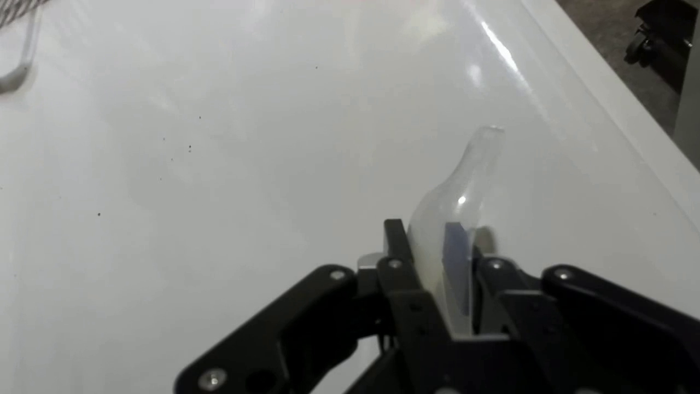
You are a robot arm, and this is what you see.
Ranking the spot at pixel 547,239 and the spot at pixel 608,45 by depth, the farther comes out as the spot at pixel 608,45.
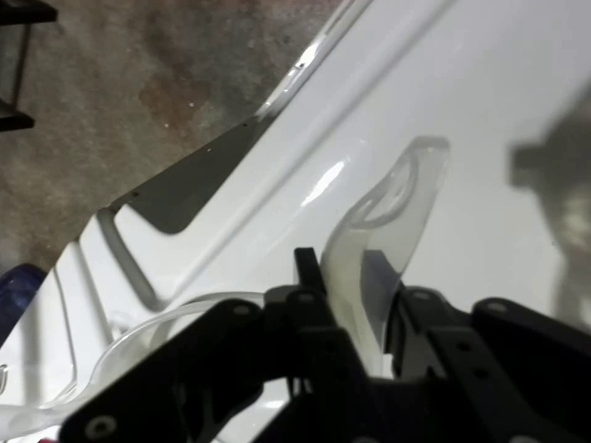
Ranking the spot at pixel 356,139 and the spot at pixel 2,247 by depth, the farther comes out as the spot at pixel 2,247.
